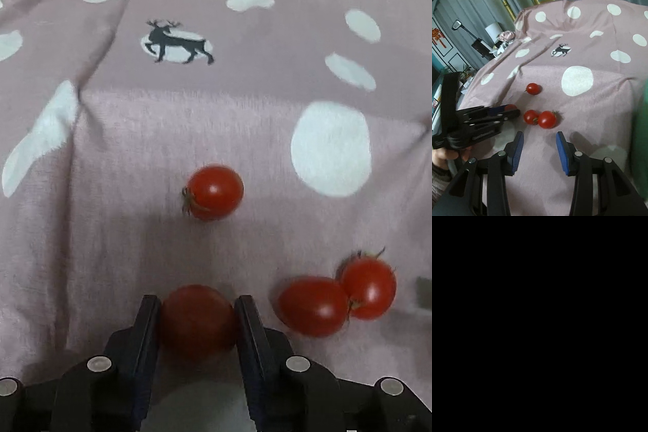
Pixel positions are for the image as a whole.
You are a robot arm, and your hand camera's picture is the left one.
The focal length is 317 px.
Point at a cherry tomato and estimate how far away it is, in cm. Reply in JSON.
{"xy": [196, 320], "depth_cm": 10.4}
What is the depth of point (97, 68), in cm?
20.2
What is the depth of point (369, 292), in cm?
12.8
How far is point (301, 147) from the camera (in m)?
0.19
